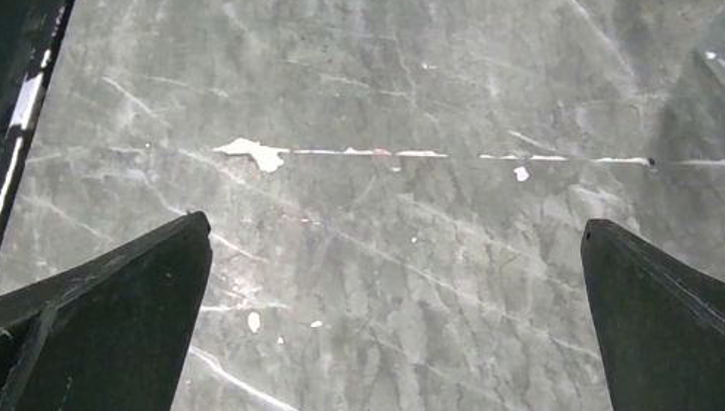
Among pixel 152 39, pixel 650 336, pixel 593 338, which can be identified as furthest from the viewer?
pixel 152 39

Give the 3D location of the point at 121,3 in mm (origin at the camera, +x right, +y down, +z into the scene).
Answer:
(-137, -116, 369)

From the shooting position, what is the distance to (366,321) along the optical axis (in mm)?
295

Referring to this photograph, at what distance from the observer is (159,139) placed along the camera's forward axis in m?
0.338

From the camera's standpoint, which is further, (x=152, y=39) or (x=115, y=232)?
(x=152, y=39)

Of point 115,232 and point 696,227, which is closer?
point 696,227

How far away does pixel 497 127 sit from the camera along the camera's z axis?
0.313m

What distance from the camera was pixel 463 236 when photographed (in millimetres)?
299

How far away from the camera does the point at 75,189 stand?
0.336 m

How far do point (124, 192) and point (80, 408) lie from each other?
246 mm

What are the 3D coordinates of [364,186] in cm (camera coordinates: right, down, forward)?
(0.2, -1.0, 31.4)

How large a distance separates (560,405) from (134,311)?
0.209 meters

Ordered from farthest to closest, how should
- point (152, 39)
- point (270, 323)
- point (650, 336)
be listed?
point (152, 39) > point (270, 323) > point (650, 336)

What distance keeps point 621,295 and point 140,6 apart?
330 mm

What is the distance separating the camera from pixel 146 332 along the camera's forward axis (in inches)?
4.78

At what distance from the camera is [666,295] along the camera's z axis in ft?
0.312

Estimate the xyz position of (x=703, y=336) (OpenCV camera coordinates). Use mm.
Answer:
(46, 18, 83)

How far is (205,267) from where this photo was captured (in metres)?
0.154

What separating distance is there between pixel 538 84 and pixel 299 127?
12.4cm

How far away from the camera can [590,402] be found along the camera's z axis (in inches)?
10.63

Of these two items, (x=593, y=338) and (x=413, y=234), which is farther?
(x=413, y=234)

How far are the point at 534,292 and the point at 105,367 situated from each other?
216mm

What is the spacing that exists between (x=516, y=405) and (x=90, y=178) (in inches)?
9.24
